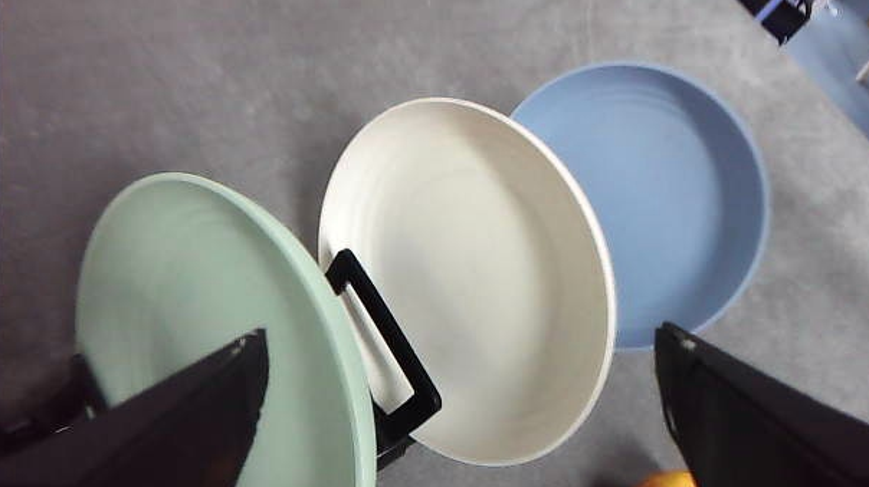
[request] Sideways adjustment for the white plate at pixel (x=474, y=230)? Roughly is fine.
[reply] right: 6 millimeters
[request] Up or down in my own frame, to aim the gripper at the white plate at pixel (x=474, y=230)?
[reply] down
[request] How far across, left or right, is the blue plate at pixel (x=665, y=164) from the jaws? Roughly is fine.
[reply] right: 139 millimeters
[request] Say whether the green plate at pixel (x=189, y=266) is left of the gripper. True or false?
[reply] true
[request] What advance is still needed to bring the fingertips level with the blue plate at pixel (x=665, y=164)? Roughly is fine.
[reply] ~320 millimeters
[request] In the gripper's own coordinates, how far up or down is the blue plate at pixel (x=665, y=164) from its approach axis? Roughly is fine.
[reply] down: 52 millimeters
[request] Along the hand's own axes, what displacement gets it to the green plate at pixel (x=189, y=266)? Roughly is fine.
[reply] left: 125 millimeters, down: 54 millimeters, forward: 157 millimeters
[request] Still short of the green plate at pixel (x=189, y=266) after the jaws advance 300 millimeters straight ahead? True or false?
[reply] false
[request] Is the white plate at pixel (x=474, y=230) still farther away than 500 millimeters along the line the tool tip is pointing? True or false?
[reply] false
